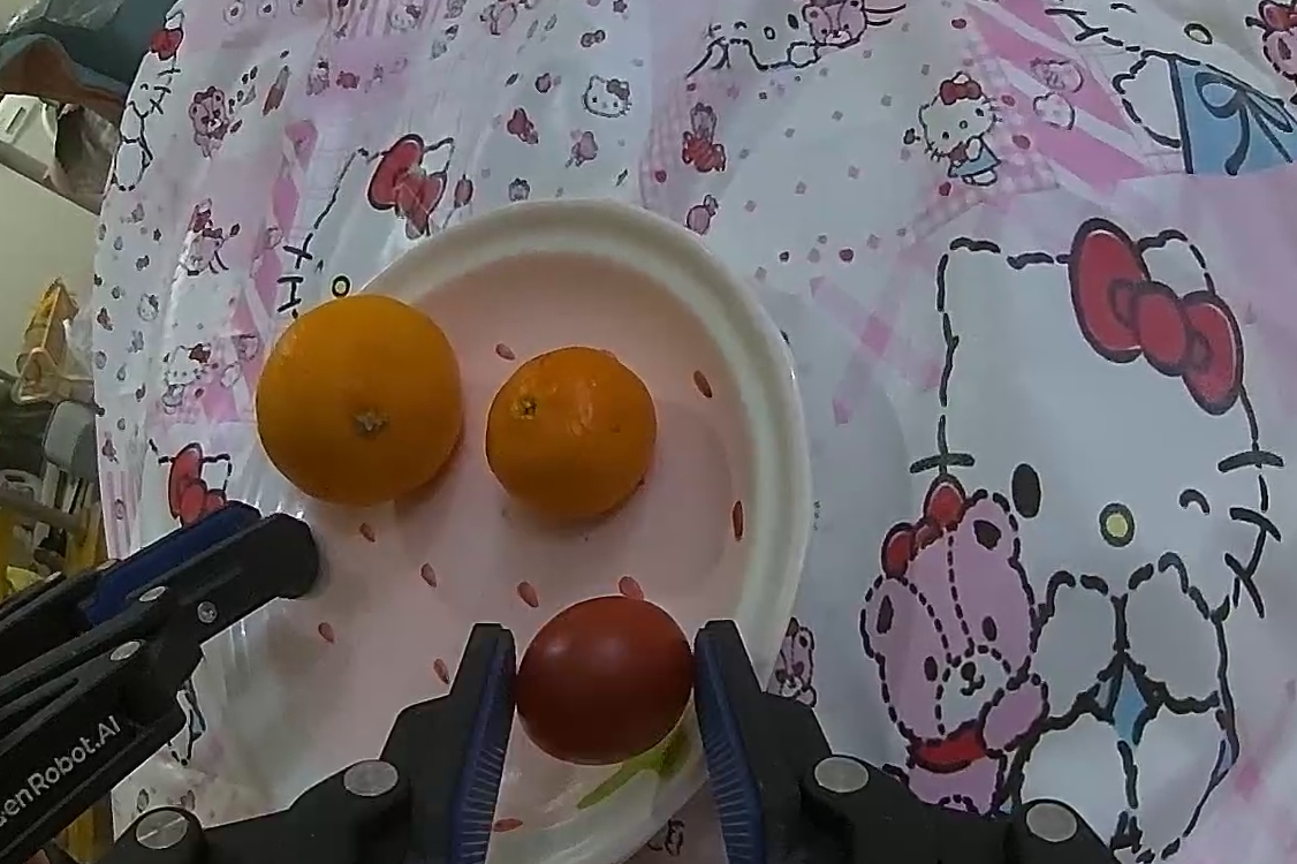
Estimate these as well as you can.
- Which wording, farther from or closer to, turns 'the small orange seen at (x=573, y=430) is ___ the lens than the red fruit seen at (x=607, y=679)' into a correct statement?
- Farther from.
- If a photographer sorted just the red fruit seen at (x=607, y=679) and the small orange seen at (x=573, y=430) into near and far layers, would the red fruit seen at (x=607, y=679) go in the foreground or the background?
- The foreground.
